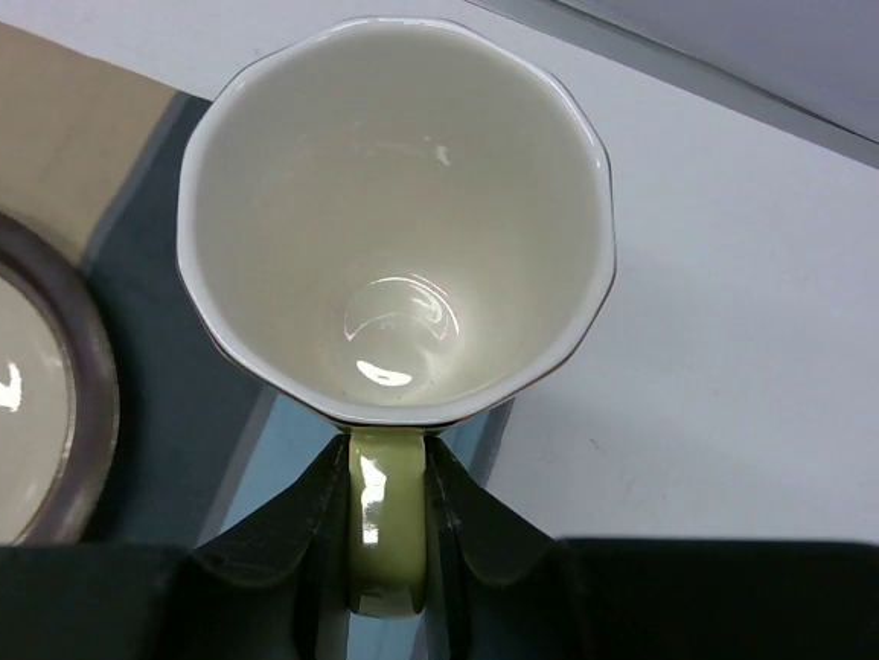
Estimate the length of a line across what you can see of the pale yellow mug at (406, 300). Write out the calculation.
Physical size ≈ 7.4 cm
Edges: (261, 376), (610, 196)
Size in pixels = √((610 - 261)² + (376 - 196)²) = 393 px
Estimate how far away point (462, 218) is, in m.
0.144
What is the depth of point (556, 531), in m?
0.309
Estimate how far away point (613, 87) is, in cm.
37.6
